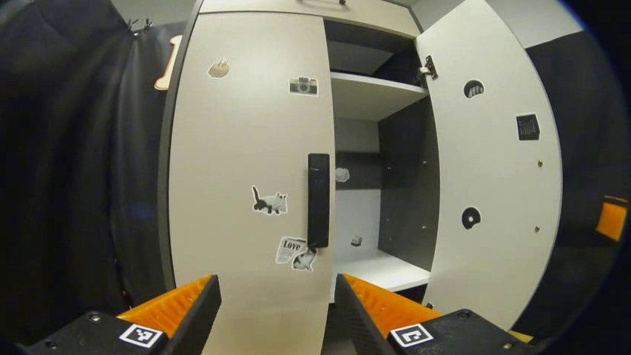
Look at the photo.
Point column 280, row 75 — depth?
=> 33.5 centimetres
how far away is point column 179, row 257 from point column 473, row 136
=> 51.4 centimetres
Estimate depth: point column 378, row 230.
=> 69.6 centimetres
